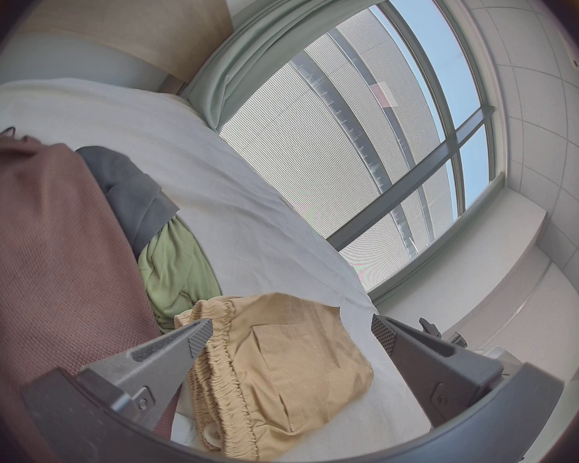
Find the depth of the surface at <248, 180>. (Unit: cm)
71 cm.
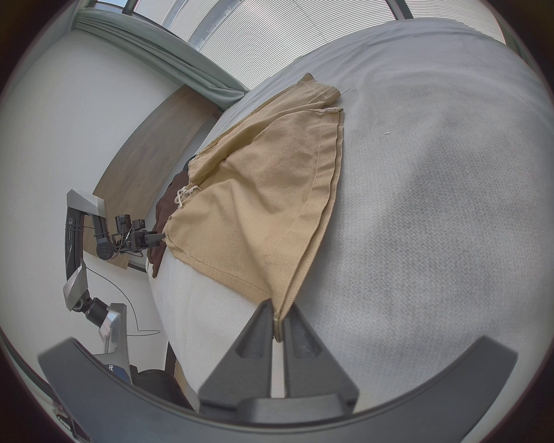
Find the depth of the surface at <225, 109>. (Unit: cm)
111 cm.
